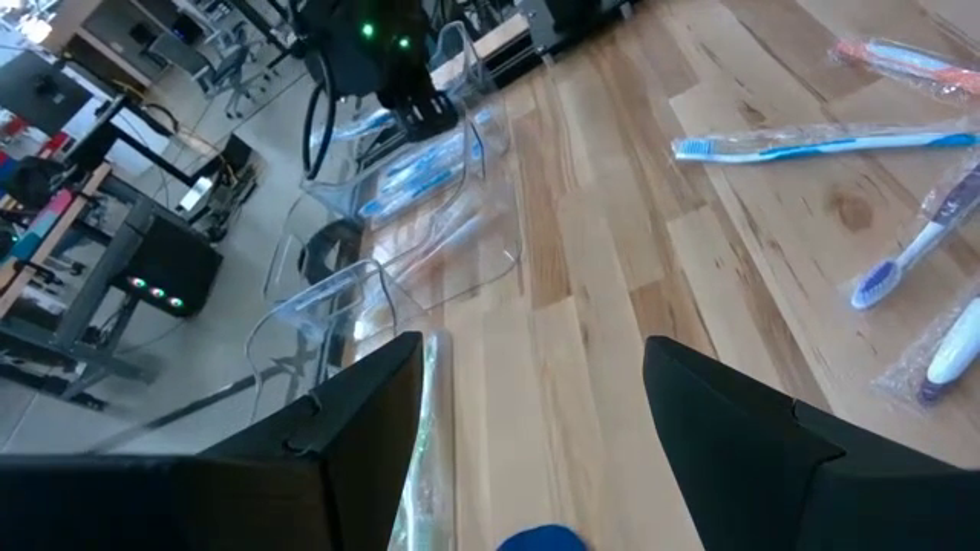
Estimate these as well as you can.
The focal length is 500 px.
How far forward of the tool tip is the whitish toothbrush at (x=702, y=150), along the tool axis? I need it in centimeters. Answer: 33.0 centimetres
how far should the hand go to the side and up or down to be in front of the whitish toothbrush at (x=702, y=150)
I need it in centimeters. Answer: right by 16.4 centimetres / up by 1.6 centimetres
